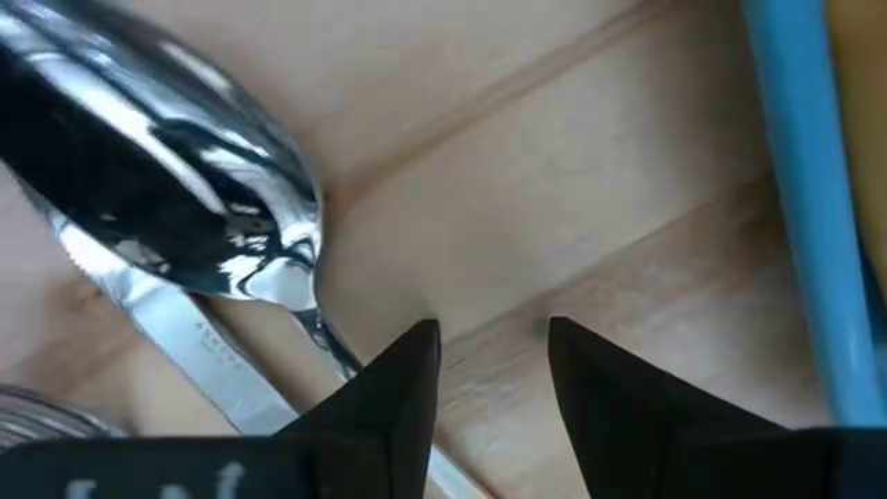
Input: What's the left-right separation from the fingertips to the knife blade at (196, 348)? Use a full sentence.
Output: The arm's lateral step to align the jaws with the knife blade at (196, 348) is 6.8 centimetres to the left.
Input: From the wrist cam's point of view, where is the metal spoon at (182, 182) relative to the gripper's aim, horizontally and vertically? Use a full sentence.
Output: The sideways and vertical offset from the gripper's axis to the metal spoon at (182, 182) is 6.3 centimetres to the left and 3.9 centimetres up.
